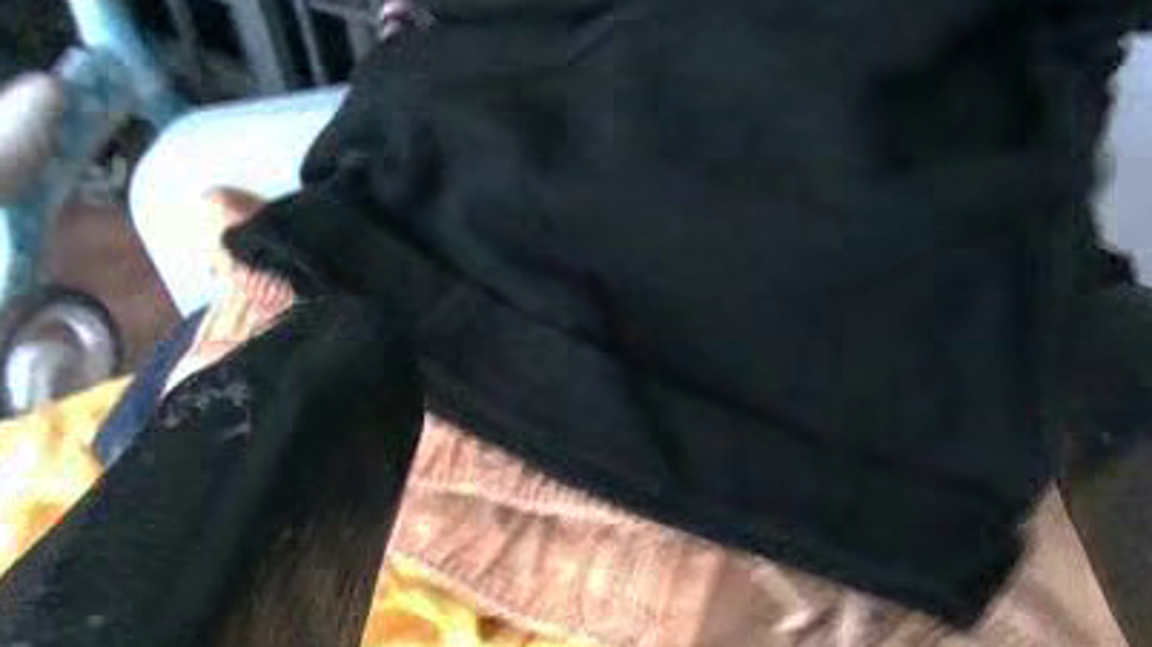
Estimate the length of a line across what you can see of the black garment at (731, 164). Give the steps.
True size ≈ 15.7 cm
Endpoints: (382, 47), (1077, 281)
Apparent size = √((1077 - 382)² + (281 - 47)²) = 733 px
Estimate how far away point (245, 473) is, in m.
0.069
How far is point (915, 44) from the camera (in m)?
0.213
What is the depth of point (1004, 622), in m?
0.234
